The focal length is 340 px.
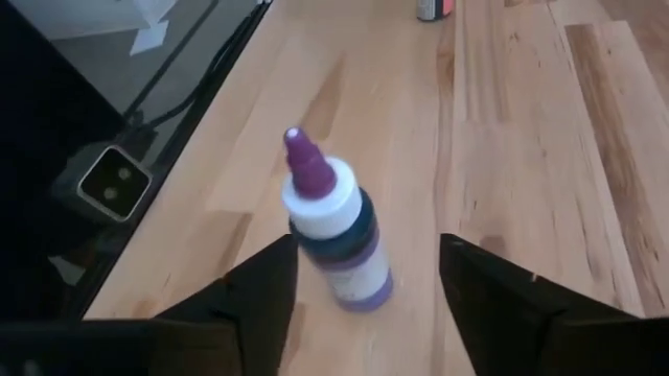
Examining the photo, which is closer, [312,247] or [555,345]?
[555,345]

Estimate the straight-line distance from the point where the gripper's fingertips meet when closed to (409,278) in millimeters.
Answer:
90

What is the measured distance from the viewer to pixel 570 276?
6.73 inches

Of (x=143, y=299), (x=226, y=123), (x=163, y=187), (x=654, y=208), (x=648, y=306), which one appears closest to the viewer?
(x=648, y=306)

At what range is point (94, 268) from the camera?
239mm

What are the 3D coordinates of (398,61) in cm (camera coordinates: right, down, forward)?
(5.3, -11.4, 30.3)

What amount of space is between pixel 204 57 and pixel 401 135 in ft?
0.865

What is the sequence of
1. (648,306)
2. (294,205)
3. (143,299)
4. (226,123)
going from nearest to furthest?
(294,205), (648,306), (143,299), (226,123)

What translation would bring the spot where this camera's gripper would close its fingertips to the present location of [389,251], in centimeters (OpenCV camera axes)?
(1.9, 1.9, 9.1)

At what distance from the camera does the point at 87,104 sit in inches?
62.16

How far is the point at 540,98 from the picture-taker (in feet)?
0.798

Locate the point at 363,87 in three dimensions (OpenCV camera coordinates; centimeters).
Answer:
(2.0, -8.7, 29.2)

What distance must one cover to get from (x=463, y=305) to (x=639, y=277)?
5.44 inches

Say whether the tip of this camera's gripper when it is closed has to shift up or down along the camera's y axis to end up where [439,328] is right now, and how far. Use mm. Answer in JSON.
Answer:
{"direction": "down", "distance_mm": 52}

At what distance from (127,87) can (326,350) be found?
2.331 m

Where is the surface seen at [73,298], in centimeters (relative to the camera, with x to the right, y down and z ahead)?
(-18.1, 7.5, 22.8)

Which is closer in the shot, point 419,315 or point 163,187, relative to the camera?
point 419,315

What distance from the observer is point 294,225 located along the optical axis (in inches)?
4.89

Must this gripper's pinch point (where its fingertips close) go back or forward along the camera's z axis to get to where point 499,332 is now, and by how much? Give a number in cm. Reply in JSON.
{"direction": "back", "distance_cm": 3.6}

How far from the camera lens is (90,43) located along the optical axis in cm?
254.2

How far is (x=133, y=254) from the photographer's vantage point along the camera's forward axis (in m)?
0.240

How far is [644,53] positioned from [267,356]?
325 mm

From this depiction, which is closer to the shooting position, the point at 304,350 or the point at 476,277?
the point at 476,277

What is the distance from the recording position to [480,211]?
0.202 meters

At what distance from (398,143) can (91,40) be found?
127.62 inches

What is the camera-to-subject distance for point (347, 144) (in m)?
0.258
